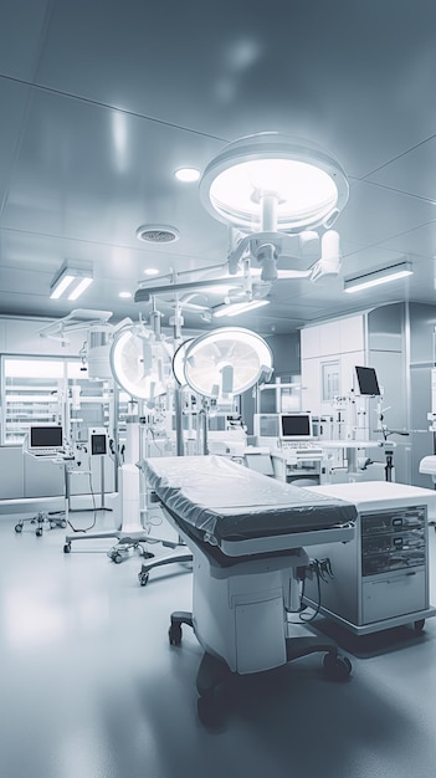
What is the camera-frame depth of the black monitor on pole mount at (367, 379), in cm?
559.0
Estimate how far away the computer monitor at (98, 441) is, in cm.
566.4
